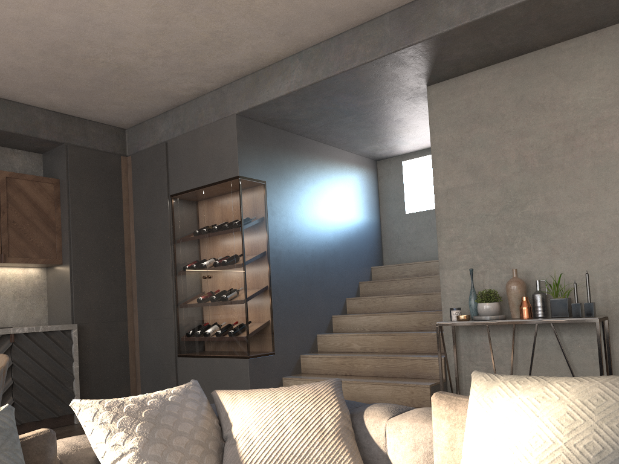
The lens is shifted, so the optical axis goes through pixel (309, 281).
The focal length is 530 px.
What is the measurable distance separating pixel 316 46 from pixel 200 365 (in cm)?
300

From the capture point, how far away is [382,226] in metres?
6.62

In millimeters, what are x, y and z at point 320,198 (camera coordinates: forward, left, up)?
(5681, -113, 878)

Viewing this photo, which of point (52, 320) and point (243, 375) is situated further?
point (52, 320)

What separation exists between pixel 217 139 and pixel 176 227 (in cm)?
100

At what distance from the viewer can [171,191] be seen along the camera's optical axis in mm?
5365

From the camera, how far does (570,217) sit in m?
3.74

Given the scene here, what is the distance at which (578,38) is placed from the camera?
3706mm

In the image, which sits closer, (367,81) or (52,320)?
(367,81)

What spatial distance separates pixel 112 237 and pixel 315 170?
2.26 meters

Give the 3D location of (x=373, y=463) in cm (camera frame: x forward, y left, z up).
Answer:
(189, -23, -65)

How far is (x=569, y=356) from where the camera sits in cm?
374

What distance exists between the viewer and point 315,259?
553cm

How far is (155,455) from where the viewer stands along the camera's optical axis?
1.65 metres

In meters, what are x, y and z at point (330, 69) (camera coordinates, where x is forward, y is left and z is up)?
(4.12, -0.17, 1.63)

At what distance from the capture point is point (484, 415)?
1482 millimetres

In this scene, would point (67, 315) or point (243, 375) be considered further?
point (67, 315)

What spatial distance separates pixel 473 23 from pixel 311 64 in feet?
4.33

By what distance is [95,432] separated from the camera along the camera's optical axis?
5.48 ft

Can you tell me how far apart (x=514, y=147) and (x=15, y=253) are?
14.7 feet

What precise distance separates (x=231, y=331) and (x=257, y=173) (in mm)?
1485

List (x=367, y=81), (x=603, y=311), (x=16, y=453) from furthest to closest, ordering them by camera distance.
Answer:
(x=367, y=81) > (x=603, y=311) > (x=16, y=453)

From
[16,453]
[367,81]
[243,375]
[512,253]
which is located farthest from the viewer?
[243,375]
